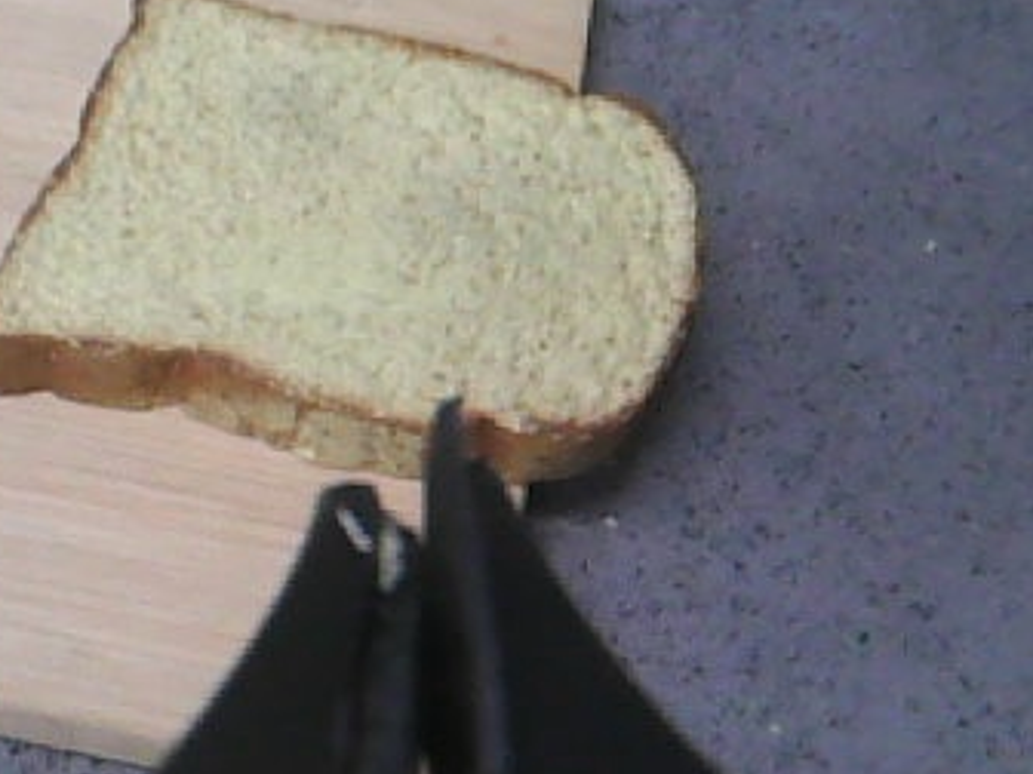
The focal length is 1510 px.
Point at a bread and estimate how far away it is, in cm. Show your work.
Location: (305, 231)
Opposite edges: (51, 181), (683, 330)
Size in pixels = sqrt((683 - 51)^2 + (330 - 181)^2) = 649 px
True size ≈ 13.9 cm
Distance = focal length * true size / size in pixels = 1510 * 13.9 / 649 = 32.3 cm
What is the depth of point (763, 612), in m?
0.310
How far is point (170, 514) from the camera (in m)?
0.297
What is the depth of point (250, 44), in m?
0.364
